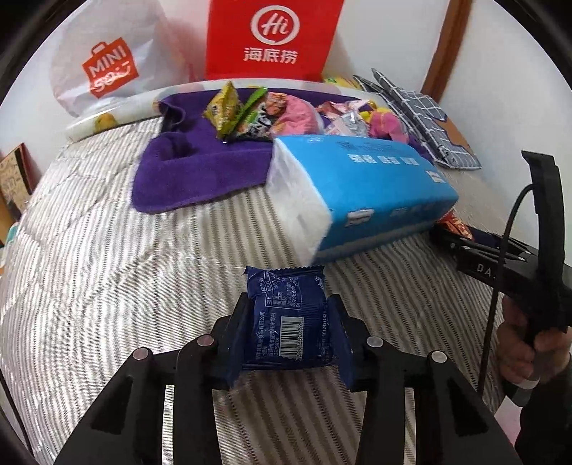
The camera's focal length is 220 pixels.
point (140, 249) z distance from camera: 13.9 cm
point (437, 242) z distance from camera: 18.5 cm
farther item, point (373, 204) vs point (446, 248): Point (446, 248)
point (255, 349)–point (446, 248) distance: 19.3 cm
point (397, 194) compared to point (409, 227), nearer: Point (397, 194)
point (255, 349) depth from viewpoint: 8.8 cm
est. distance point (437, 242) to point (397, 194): 10.3 cm
